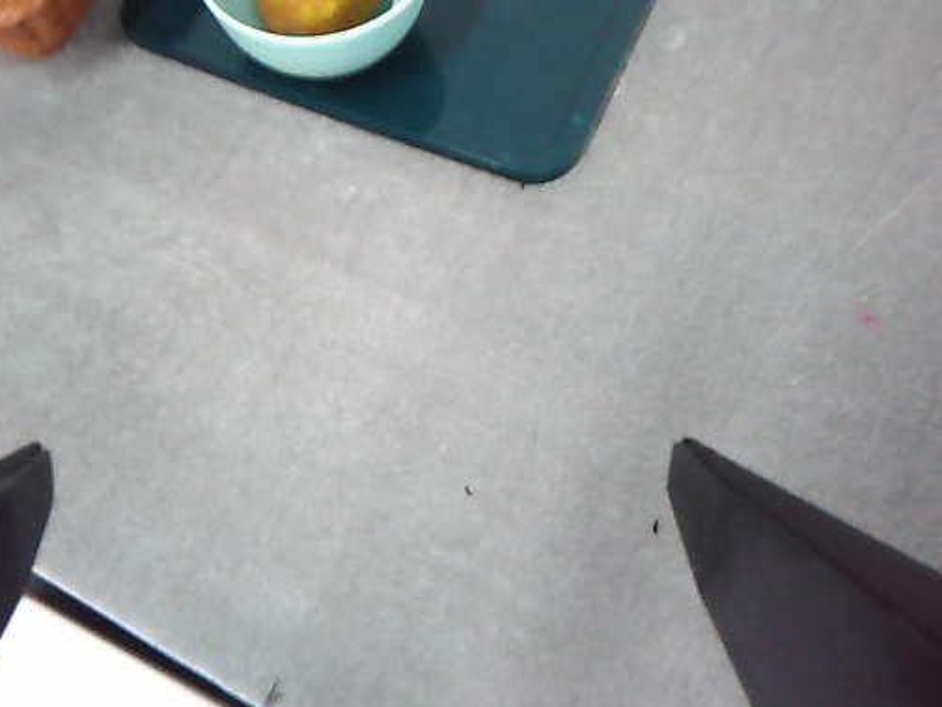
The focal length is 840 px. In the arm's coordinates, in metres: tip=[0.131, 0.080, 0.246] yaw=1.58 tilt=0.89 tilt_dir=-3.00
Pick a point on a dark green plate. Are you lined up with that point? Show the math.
Dark green plate: pixel (500, 81)
Spot straight below the gripper: (449, 639)
Offset right in the image ≈ 0.038 m
Offset up in the image ≈ 0.263 m
Image right, in the arm's axes = (cos(yaw), sin(yaw)) = (cos(1.58), sin(1.58)) = (-0.009, 1.000)
Image up, in the arm's axes = (-sin(yaw), cos(yaw)) = (-1.000, -0.009)
Move = offset right * image right + offset up * image up = 0.038 * (-0.009, 1.000) + 0.263 * (-1.000, -0.009) = (-0.263, 0.036) m
Target = tip + move = (0.131, 0.080) + (-0.263, 0.036) = (-0.132, 0.116) m
Length of the move = sqrt((-0.263)^2 + 0.036^2) = 0.265 m
Lined up (within 0.02 m)? 0.265 >= 0.02, so no
